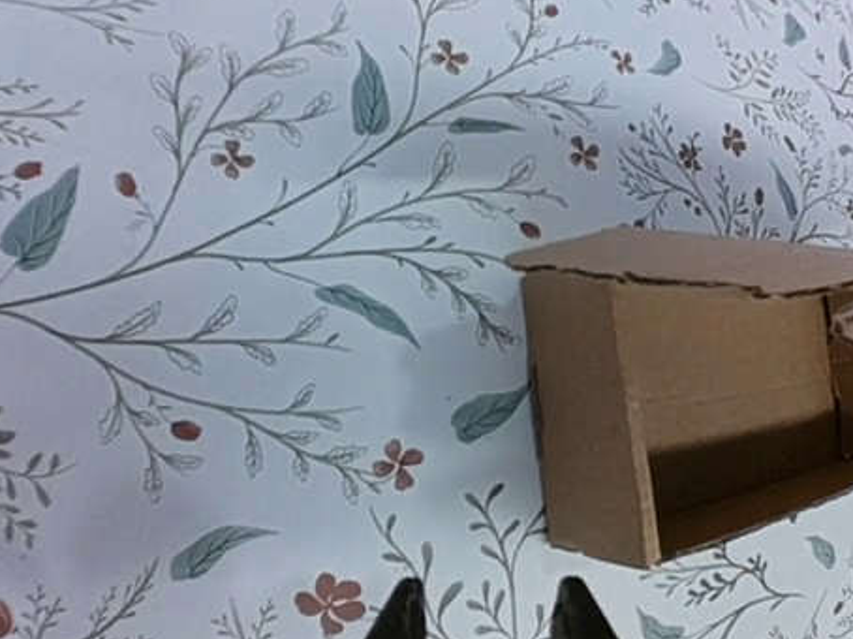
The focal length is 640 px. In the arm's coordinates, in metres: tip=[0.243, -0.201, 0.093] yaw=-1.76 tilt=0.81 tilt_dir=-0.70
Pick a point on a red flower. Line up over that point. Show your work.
Red flower: at (335, 600)
Where the gripper would land: (346, 529)
Offset right in the picture ≈ -0.003 m
Offset up in the picture ≈ -0.022 m
Picture right, in the arm's axes = (cos(yaw), sin(yaw)) = (cos(-1.76), sin(-1.76)) = (-0.188, -0.982)
Picture up, in the arm's axes = (-sin(yaw), cos(yaw)) = (0.982, -0.188)
Move = offset right × picture right + offset up × picture up = -0.003 × (-0.188, -0.982) + (-0.022) × (0.982, -0.188) = (-0.021, 0.007) m
New position = tip + move = (0.243, -0.201) + (-0.021, 0.007) = (0.222, -0.194) m
Distance to move = √((-0.021)² + 0.007²) = 0.022 m
Already lined up (within 0.02 m)? 0.022 ≥ 0.02, so no
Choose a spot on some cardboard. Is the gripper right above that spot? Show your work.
Cardboard: at (728, 380)
Where the gripper would land: (346, 529)
Offset right in the picture ≈ 0.155 m
Offset up in the picture ≈ 0.048 m
Picture right, in the arm's axes = (cos(yaw), sin(yaw)) = (cos(-1.76), sin(-1.76)) = (-0.188, -0.982)
Picture up, in the arm's axes = (-sin(yaw), cos(yaw)) = (0.982, -0.188)
Move = offset right × picture right + offset up × picture up = 0.155 × (-0.188, -0.982) + 0.048 × (0.982, -0.188) = (0.018, -0.161) m
New position = tip + move = (0.243, -0.201) + (0.018, -0.161) = (0.261, -0.362) m
Distance to move = √(0.018² + (-0.161)²) = 0.162 m
Lined up (within 0.02 m)? 0.162 ≥ 0.02, so no
